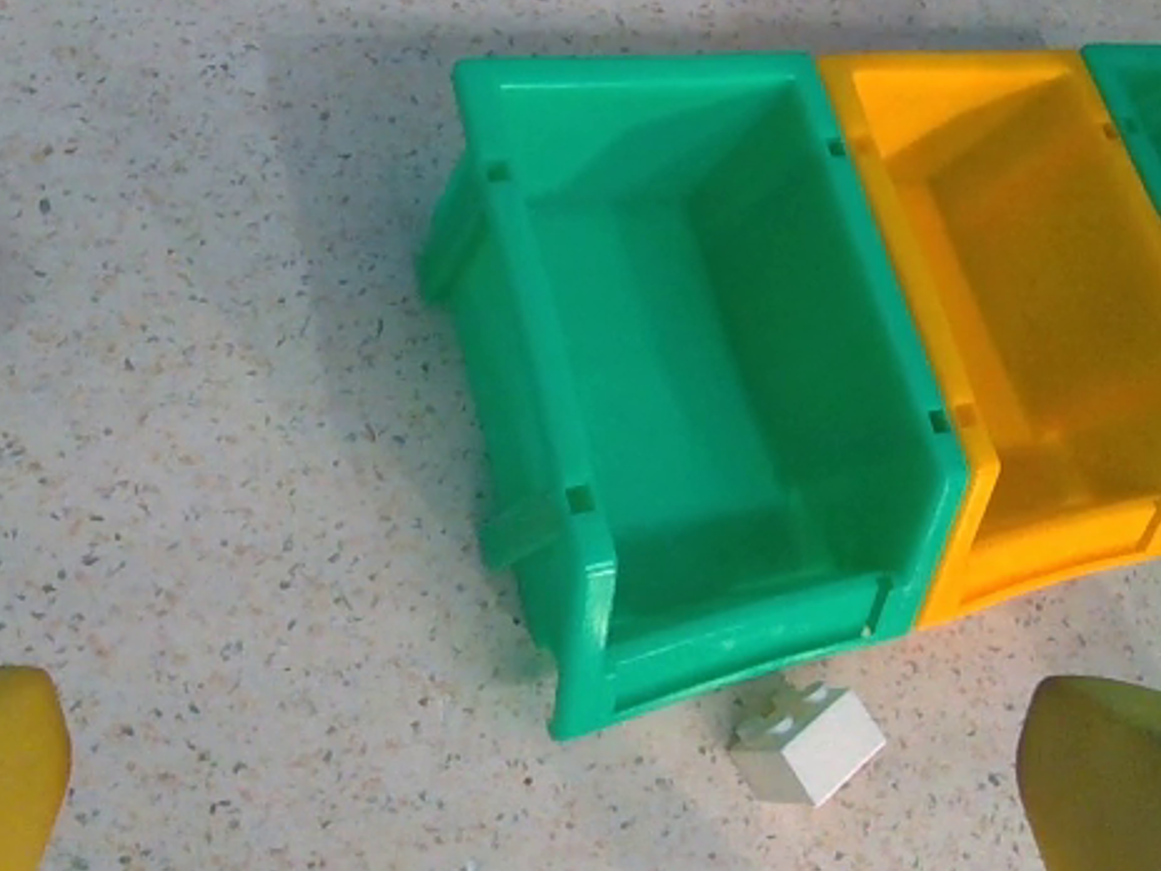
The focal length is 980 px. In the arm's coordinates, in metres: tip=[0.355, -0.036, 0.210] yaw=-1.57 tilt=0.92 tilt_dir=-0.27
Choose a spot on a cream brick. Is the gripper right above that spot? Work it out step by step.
Cream brick: at (806, 742)
Where the gripper would land: (306, 759)
Offset right in the image ≈ 0.138 m
Offset up in the image ≈ 0.006 m
Image right, in the arm's axes = (cos(yaw), sin(yaw)) = (cos(-1.57), sin(-1.57)) = (0.001, -1.000)
Image up, in the arm's axes = (-sin(yaw), cos(yaw)) = (1.000, 0.001)
Move = offset right × image right + offset up × image up = 0.138 × (0.001, -1.000) + 0.006 × (1.000, 0.001) = (0.006, -0.138) m
New position = tip + move = (0.355, -0.036) + (0.006, -0.138) = (0.361, -0.174) m
Distance to move = √(0.006² + (-0.138)²) = 0.138 m
Lined up (within 0.02 m)? 0.138 ≥ 0.02, so no
